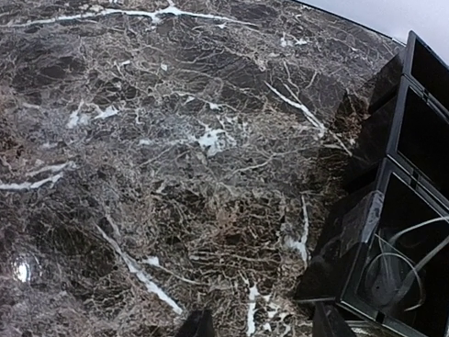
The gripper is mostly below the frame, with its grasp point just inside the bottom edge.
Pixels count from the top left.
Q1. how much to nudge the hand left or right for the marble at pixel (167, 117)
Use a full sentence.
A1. The lateral move that lines the hand up with the marble at pixel (167, 117) is 8 cm to the left.

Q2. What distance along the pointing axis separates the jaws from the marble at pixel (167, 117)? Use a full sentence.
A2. Ignoring sideways offset, the marble at pixel (167, 117) is ahead of the fingertips along the gripper's axis by 19 cm.

